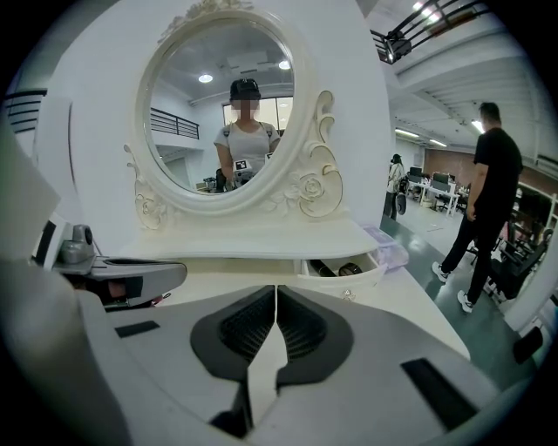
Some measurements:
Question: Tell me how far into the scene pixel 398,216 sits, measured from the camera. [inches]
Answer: It's 93.5 in away.

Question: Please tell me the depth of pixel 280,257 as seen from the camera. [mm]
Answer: 244 mm.

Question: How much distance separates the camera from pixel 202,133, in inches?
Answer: It's roughly 144.9 in from the lens.

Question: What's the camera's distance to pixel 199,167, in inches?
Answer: I'd estimate 157.9 in.

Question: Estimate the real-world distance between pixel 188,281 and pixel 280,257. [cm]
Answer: About 26.1 cm apart.

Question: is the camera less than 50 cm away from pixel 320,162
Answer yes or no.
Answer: Yes.

